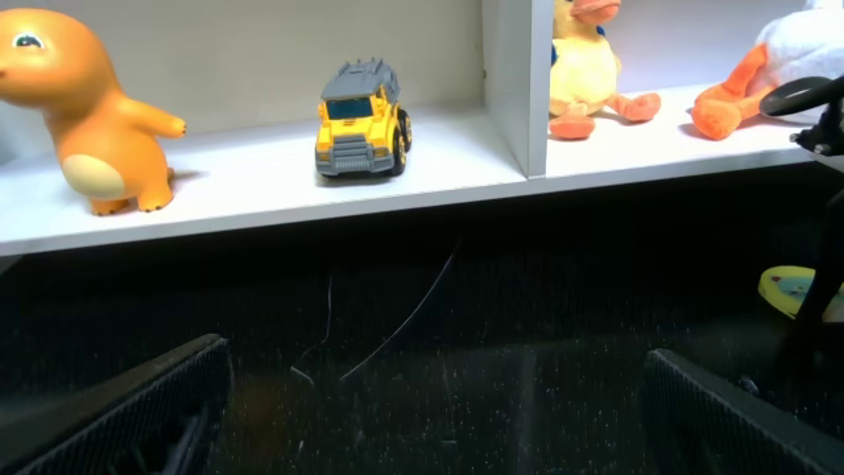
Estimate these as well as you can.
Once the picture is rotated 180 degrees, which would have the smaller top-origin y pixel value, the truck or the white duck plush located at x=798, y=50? the truck
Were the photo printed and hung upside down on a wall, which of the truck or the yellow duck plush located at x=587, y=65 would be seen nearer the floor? the yellow duck plush
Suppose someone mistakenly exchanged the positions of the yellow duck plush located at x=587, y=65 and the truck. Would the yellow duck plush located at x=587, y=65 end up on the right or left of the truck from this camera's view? left
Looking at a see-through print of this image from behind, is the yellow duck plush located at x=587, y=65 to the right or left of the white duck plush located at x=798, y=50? right
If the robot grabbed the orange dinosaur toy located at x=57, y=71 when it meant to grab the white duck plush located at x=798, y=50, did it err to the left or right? left
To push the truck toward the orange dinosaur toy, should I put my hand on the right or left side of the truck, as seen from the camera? right
